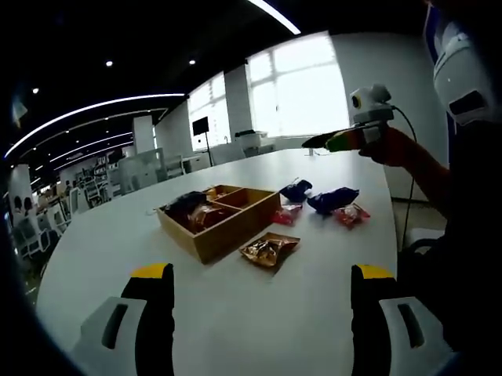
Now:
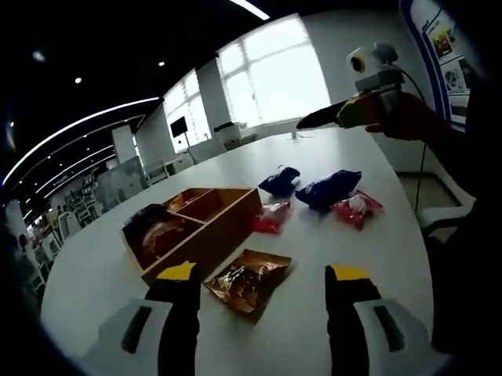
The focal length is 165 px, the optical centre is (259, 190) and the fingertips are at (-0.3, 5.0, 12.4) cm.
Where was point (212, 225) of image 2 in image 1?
[246, 211]
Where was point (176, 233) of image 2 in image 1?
[218, 214]
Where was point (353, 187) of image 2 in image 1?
[351, 201]
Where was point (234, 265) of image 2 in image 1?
[260, 240]
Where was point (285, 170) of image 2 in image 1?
[301, 182]
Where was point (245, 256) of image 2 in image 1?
[268, 236]
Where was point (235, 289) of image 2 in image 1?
[261, 254]
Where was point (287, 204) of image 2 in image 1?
[300, 207]
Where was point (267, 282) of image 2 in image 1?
[283, 251]
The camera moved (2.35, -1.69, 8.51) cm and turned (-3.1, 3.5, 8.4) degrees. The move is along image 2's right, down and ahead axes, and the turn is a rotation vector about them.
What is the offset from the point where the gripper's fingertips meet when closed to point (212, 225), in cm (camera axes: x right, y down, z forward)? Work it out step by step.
In image 1: (246, 211)
Lens distortion: too large to triangulate
Estimated depth ≈ 18.6 cm
Right of the camera ≈ -5.6 cm
Down from the camera ≈ 4.1 cm
From the fingertips = (right, down, depth) − fingertips = (-5.6, 4.1, 18.6) − (-0.3, 5.0, 12.4) = (-5.3, -0.9, 6.2) cm
Between the fingers? no
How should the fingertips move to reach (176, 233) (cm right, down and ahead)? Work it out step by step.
In image 1: (218, 214)
Lens distortion: too large to triangulate
Estimated depth ≈ 17.2 cm
Right of the camera ≈ -9.8 cm
Down from the camera ≈ 5.1 cm
From the fingertips = (right, down, depth) − fingertips = (-9.8, 5.1, 17.2) − (-0.3, 5.0, 12.4) = (-9.5, 0.1, 4.8) cm
Between the fingers? no
